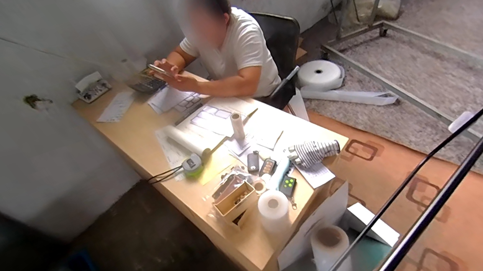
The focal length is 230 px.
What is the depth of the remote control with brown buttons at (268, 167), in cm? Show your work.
Opposite edges: (269, 158), (261, 176)
Real size ≈ 6.4 cm
Size in pixels = √((269 - 261)² + (176 - 158)²) = 20 px
Depth = focal length × real size / size in pixels = 230 × 6.4 / 20 = 73.6 cm
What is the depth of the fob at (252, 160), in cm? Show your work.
Opposite edges: (253, 151), (253, 173)
Real size ≈ 7.4 cm
Size in pixels = 173 - 151 = 22 px
Depth = focal length × real size / size in pixels = 230 × 7.4 / 22 = 77.4 cm
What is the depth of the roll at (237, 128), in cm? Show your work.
Opposite edges: (235, 112), (240, 140)
Real size ≈ 10.0 cm
Size in pixels = √((240 - 235)² + (140 - 112)²) = 28 px
Depth = focal length × real size / size in pixels = 230 × 10.0 / 28 = 82.1 cm
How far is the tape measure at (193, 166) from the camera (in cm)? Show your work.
Opposite edges: (184, 173), (201, 159)
Real size ≈ 7.4 cm
Size in pixels = √((201 - 184)² + (173 - 159)²) = 22 px
Depth = focal length × real size / size in pixels = 230 × 7.4 / 22 = 77.4 cm
